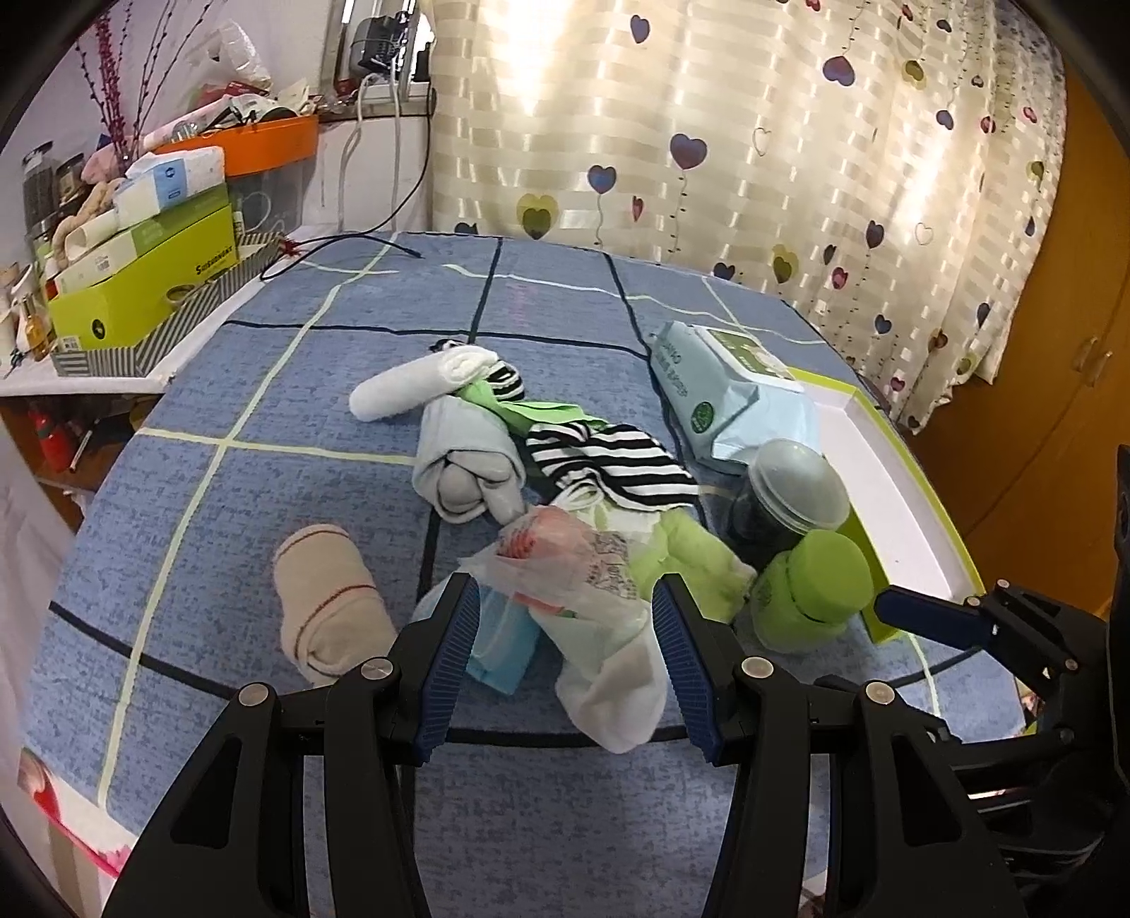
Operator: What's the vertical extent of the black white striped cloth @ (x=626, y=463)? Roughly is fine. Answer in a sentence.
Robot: It's 6 cm tall.
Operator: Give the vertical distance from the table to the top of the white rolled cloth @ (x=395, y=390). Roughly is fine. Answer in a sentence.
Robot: It reaches 7 cm.
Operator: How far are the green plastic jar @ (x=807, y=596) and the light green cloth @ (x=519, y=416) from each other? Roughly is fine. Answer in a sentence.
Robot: It's about 18 cm.
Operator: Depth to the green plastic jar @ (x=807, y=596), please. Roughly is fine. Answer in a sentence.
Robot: I'd say 18 cm.
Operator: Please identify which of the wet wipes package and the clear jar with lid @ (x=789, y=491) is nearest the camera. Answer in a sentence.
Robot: The nearer one is the clear jar with lid.
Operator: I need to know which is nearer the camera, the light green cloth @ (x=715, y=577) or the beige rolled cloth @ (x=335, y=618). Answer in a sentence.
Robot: The beige rolled cloth is nearer the lens.
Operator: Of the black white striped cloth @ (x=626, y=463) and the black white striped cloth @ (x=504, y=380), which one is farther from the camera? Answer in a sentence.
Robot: I think the black white striped cloth @ (x=504, y=380).
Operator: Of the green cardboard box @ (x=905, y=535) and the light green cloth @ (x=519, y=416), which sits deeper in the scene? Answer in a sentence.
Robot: The green cardboard box is further.
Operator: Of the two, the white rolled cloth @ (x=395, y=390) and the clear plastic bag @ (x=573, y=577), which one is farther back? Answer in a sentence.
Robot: That's the white rolled cloth.
